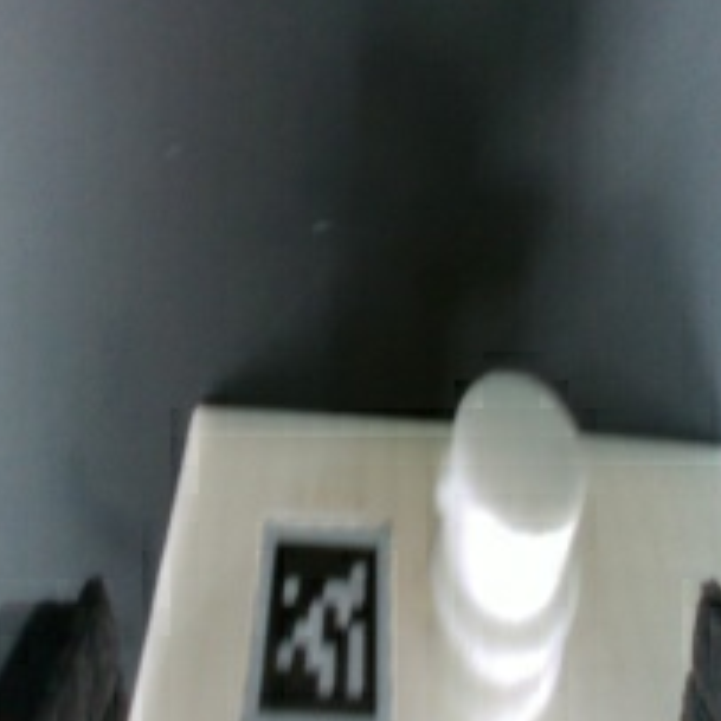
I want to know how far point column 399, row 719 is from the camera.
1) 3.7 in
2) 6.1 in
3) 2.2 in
1
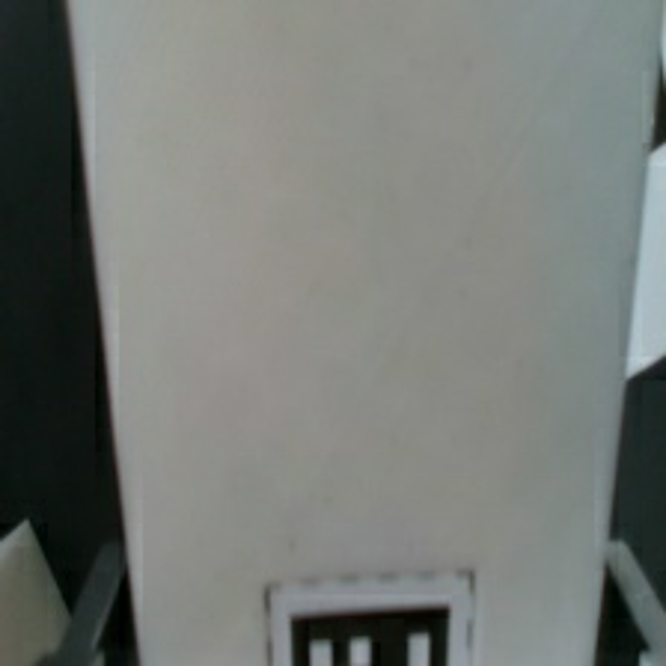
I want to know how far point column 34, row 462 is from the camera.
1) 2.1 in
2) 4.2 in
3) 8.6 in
3
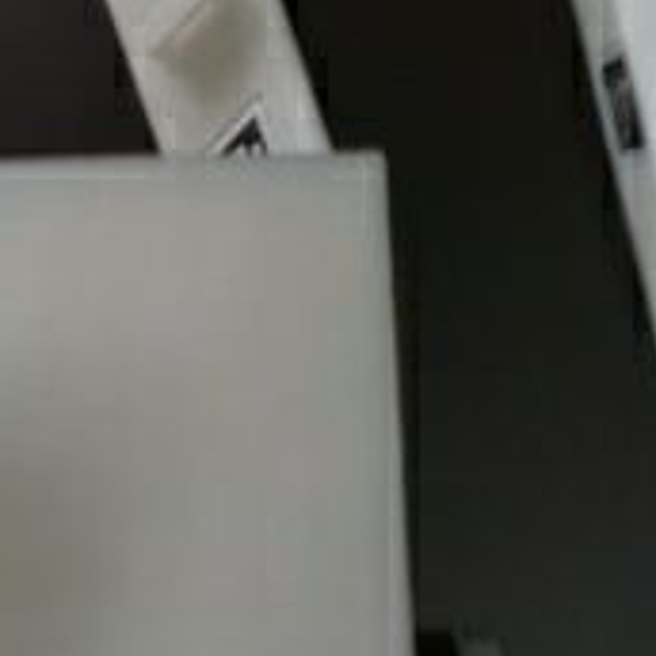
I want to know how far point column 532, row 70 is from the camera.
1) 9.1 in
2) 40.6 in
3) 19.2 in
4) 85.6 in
1
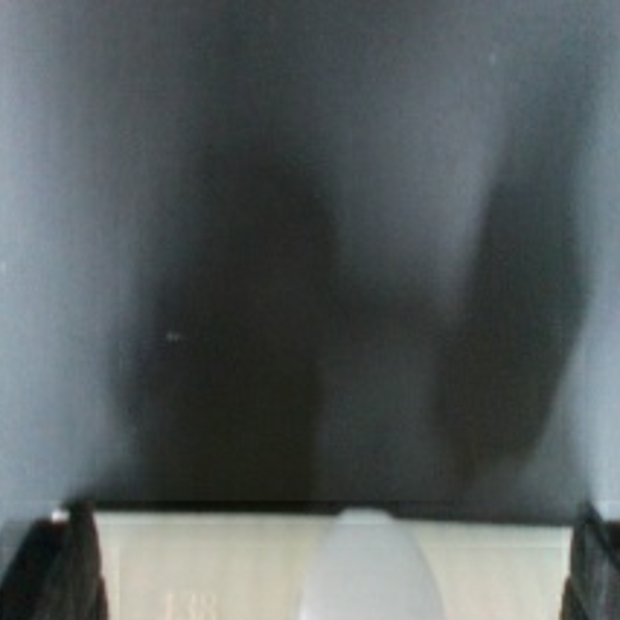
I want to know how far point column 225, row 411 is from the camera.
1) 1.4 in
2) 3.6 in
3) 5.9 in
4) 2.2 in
2
